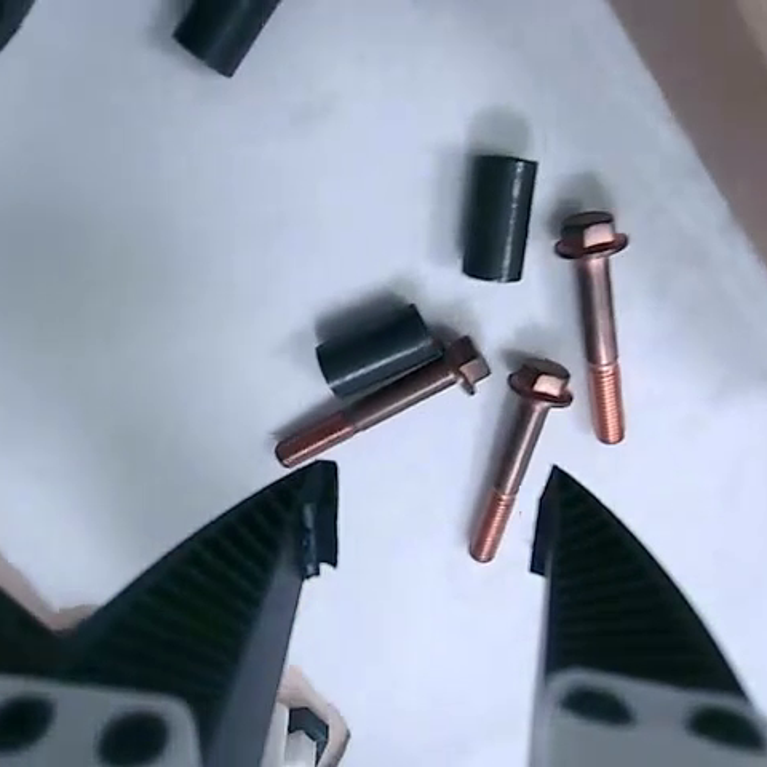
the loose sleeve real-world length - 3.3 cm
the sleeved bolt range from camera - 21.8 cm
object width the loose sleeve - 1.8 cm
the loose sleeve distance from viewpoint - 19.2 cm
